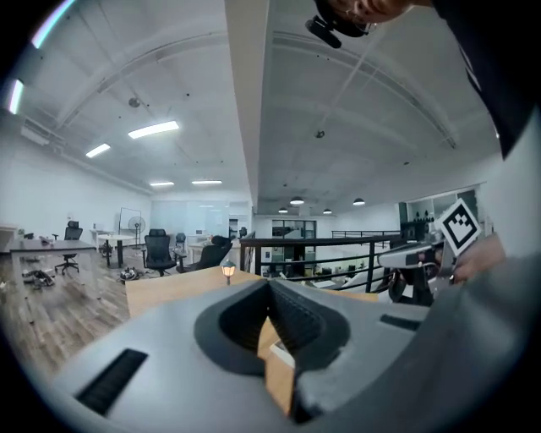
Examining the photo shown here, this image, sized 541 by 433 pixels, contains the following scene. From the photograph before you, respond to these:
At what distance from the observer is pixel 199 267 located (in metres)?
1.395

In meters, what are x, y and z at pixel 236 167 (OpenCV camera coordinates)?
(-1.346, -1.959, 4.898)

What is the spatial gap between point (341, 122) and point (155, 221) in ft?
23.497

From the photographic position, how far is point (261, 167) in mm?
4628

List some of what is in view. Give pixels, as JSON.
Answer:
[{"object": "case", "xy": [282, 350]}]

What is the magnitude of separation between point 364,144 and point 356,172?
1.969 metres

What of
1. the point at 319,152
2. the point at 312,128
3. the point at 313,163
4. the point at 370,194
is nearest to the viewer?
the point at 312,128

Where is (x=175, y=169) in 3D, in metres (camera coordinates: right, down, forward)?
(-3.958, -1.961, 4.475)

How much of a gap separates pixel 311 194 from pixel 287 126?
187.92 inches

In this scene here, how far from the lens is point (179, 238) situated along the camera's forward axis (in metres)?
4.361

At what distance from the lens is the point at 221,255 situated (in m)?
1.565

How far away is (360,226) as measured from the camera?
6.219 m

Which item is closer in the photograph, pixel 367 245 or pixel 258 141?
pixel 258 141

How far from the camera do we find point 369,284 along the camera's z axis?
124.7 centimetres

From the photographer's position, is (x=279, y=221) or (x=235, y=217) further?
(x=279, y=221)

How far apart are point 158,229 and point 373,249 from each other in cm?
365.0

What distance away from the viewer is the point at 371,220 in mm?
5650

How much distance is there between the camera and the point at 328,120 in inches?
94.93
